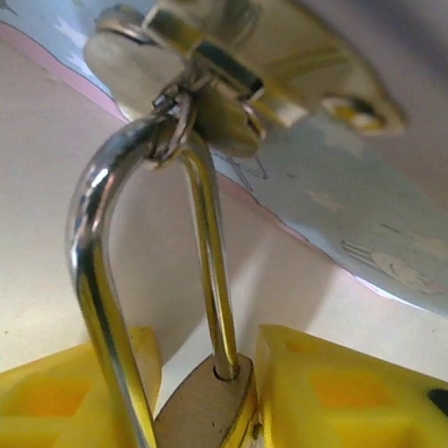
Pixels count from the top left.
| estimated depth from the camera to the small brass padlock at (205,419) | 8cm |
